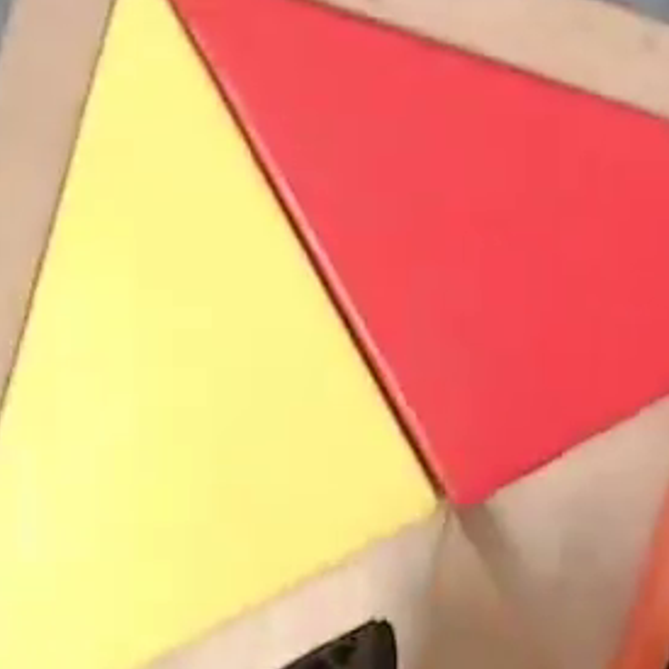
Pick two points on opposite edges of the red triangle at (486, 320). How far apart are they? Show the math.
True size ≈ 4.6 cm
Edges: (438, 467), (565, 86)
Size in the image = √((565 - 438)² + (467 - 86)²) = 402 px
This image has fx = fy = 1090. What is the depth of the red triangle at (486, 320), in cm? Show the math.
Distance from the camera = focal length × true size / size in the image = 1090 × 4.6 / 402 = 12.5 cm
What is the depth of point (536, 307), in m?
0.129
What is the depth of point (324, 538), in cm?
12.9
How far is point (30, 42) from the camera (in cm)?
12.2
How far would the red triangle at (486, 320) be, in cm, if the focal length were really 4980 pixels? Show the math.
Distance from the camera = focal length × true size / size in the image = 4980 × 4.6 / 402 = 57.0 cm
